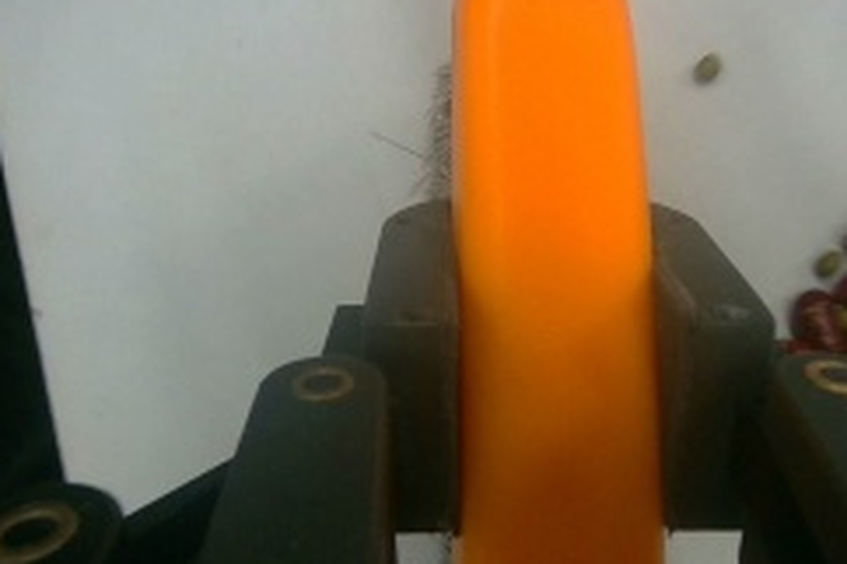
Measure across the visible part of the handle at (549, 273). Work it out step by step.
Actual size ~ 1.9 cm
Edge pixels: (460, 274), (653, 272)
Size in the image = sqrt((653 - 460)**2 + (274 - 272)**2) = 193 px
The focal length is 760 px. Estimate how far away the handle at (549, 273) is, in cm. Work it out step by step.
Distance from the camera = focal length * actual size / size in the image = 760 * 1.9 / 193 = 7.5 cm
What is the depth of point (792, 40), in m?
0.17
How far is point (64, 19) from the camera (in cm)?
20.1
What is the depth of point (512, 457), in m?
0.07
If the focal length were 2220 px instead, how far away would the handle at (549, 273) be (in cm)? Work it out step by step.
Distance from the camera = focal length * actual size / size in the image = 2220 * 1.9 / 193 = 21.9 cm
